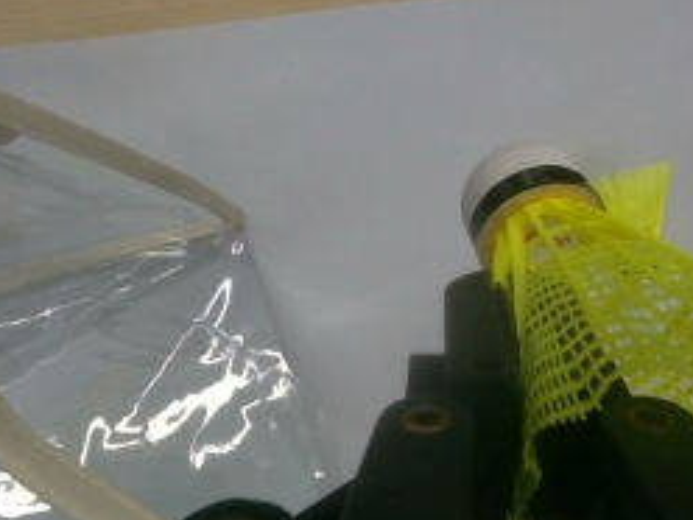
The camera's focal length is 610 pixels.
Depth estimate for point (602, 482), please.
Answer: ~6.8 centimeters
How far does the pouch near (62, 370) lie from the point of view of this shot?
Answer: ~30.4 centimeters
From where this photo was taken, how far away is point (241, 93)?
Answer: ~37.5 centimeters
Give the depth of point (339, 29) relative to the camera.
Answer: ~40.3 centimeters
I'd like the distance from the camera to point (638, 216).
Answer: ~33.7 centimeters
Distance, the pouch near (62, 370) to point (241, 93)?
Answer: ~18.0 centimeters
